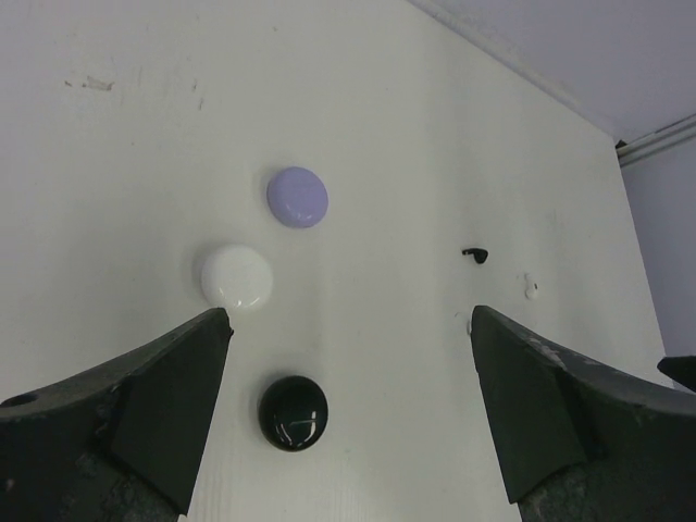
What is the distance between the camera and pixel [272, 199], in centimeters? Around 32.5 cm.
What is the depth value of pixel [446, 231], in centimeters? It's about 44.9 cm away.
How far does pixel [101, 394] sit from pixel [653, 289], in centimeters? About 92.3 cm apart.
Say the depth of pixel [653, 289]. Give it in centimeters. It's roughly 77.8 cm from the lens.
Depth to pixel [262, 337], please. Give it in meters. The depth is 0.299 m.
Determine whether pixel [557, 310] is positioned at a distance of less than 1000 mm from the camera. yes
